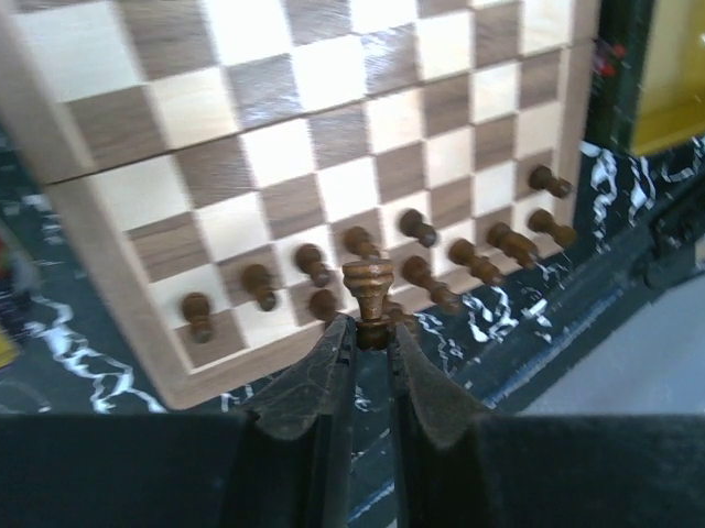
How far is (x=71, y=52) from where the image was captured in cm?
17.7

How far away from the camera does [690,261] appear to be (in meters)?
0.467

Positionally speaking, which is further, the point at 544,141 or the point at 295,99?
the point at 544,141

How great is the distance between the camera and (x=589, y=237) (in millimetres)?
387

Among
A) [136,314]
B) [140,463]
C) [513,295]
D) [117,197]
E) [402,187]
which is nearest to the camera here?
[140,463]

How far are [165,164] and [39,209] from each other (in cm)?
6.5

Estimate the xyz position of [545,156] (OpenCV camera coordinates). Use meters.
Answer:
(0.121, -0.067, 0.290)

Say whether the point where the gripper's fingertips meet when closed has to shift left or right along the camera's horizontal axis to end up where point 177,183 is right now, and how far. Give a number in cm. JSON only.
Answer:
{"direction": "left", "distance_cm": 8.2}

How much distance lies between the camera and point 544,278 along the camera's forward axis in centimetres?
39.0

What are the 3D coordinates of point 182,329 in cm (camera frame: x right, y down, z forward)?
(-8.7, 3.4, 25.0)

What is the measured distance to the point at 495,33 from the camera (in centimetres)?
23.7

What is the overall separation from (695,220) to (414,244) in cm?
31.9

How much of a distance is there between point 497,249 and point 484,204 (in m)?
0.040

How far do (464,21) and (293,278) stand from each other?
0.512ft

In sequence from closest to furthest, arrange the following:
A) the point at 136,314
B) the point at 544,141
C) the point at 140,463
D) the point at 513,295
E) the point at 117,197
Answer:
1. the point at 140,463
2. the point at 117,197
3. the point at 136,314
4. the point at 544,141
5. the point at 513,295

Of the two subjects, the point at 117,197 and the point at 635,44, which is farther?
the point at 635,44

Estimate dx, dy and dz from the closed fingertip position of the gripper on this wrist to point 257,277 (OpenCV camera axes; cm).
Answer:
(-5.3, -1.2, 9.2)

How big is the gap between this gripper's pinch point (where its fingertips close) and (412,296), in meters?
0.158

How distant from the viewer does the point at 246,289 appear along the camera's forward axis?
9.58 inches

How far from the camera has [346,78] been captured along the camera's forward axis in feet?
0.721

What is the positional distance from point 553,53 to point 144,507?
0.289 meters

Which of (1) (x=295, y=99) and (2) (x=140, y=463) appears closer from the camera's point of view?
(2) (x=140, y=463)

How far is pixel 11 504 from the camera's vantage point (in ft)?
0.099

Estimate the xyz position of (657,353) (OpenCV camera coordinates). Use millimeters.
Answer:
(362, 106, 541)

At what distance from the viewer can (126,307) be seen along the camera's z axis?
0.761 ft

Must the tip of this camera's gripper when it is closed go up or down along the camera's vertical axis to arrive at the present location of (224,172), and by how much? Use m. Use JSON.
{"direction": "up", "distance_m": 0.061}

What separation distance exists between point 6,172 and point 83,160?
0.139 feet
